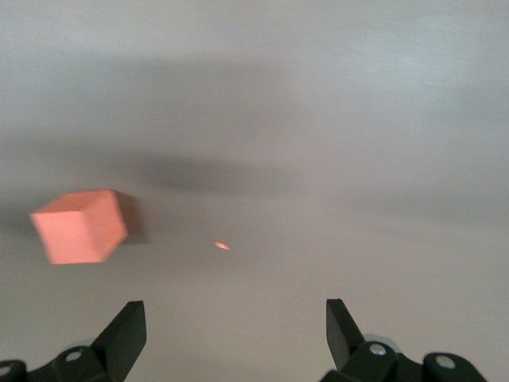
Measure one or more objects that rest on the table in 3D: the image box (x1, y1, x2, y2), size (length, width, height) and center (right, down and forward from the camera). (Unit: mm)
- orange cube: [30, 190, 127, 264]; [67, 58, 67]; [-196, 37, 355] mm

